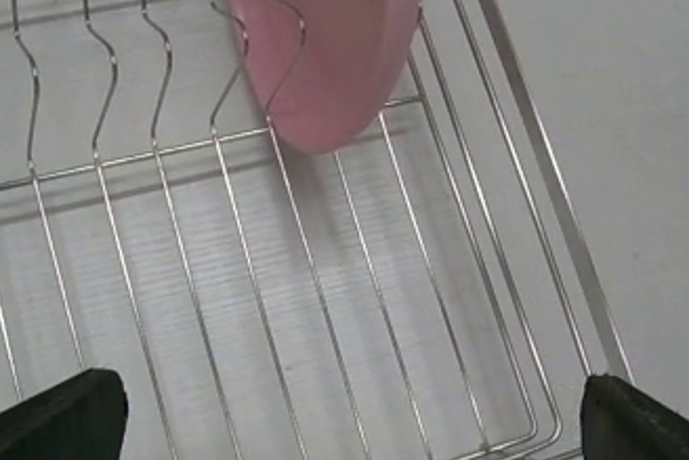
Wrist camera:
**Before grasping, the arm should get the rack @ (x=49, y=187) into the image centre. Should the camera yaw left or right?**
Left.

**Bucketing x into two bins where bin 0 is the right half, which does the part of the rack @ (x=49, y=187) fall in, column 0 or column 1?**
Column 1.

